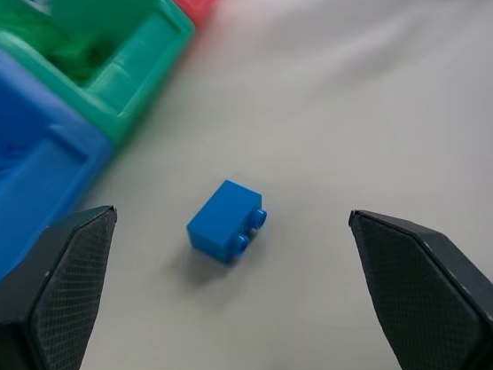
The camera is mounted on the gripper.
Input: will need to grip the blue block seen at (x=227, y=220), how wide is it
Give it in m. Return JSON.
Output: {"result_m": 0.026}
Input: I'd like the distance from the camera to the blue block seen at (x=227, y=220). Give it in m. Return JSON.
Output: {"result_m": 0.148}
